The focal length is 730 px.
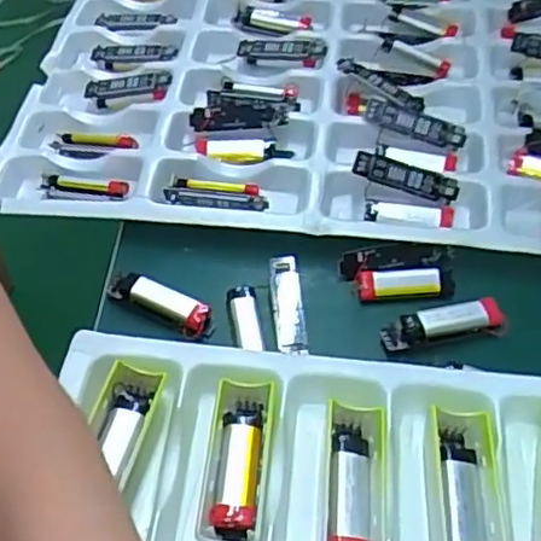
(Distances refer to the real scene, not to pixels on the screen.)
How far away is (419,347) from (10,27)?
2.09 meters

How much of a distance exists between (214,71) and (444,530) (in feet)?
1.26

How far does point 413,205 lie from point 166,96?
20.2 centimetres

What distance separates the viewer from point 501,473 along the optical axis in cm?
32.9

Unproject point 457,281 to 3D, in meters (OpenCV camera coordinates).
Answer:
(0.112, 0.007, 0.449)

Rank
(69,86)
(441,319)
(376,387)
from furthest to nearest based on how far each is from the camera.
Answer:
1. (69,86)
2. (441,319)
3. (376,387)

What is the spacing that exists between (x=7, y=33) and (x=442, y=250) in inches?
80.35

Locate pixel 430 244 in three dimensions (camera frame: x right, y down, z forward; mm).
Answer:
(97, -15, 454)

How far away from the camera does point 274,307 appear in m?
0.44

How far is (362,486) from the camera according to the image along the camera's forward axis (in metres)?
0.32

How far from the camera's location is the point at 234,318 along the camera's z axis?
17.13 inches

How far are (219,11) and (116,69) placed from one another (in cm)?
10.9

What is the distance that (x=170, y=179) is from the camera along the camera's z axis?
48.7cm

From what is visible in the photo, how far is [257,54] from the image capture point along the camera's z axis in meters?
0.59

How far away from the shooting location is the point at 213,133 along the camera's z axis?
522mm

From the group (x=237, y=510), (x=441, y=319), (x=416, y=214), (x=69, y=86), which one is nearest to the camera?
(x=237, y=510)

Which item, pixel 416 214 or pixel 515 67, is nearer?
pixel 416 214

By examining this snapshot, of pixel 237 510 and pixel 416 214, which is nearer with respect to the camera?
pixel 237 510

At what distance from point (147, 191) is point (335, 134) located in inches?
5.60

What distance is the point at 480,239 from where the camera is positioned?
17.97 inches

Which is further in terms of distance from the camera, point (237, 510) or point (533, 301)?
point (533, 301)

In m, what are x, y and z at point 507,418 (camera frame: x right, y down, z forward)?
(0.114, 0.072, 0.356)

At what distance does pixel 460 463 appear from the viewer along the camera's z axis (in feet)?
1.08
